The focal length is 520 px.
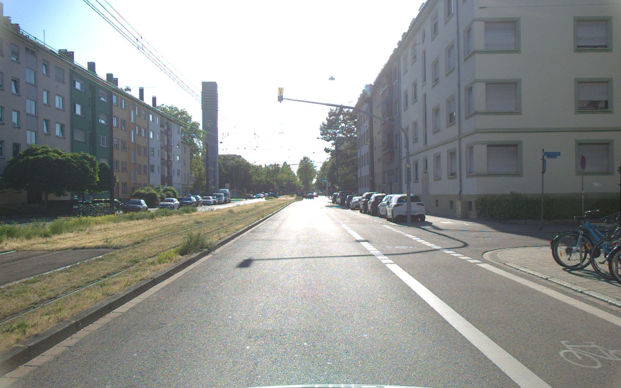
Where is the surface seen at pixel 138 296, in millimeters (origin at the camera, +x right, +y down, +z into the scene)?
(-2628, 1505, 7769)

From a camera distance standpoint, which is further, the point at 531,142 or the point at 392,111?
the point at 392,111

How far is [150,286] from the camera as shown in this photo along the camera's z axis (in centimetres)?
839

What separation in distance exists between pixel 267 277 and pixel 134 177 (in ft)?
242

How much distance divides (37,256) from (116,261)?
2.92 meters

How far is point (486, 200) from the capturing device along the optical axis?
25999 millimetres

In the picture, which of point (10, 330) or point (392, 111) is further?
point (392, 111)

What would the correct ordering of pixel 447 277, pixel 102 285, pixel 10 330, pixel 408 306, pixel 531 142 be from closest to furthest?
pixel 10 330, pixel 408 306, pixel 102 285, pixel 447 277, pixel 531 142

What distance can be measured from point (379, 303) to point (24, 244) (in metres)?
12.7

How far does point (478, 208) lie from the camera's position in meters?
27.0

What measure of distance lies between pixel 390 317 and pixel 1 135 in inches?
1869

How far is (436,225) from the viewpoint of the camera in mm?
24143

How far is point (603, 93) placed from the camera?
91.4 ft

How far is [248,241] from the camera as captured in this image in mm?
16964

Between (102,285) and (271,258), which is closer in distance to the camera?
(102,285)

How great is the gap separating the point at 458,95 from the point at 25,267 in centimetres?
2504

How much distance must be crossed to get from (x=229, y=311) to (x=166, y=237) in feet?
39.2

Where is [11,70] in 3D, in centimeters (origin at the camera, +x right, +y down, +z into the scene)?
(-2701, -1013, 4631)

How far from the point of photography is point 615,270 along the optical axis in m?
8.36

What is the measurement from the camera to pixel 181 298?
7723 millimetres

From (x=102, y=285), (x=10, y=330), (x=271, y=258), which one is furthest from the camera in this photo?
(x=271, y=258)

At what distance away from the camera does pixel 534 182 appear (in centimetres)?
2766

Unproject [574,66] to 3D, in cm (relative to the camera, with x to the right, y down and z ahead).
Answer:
(1372, -629, 2768)
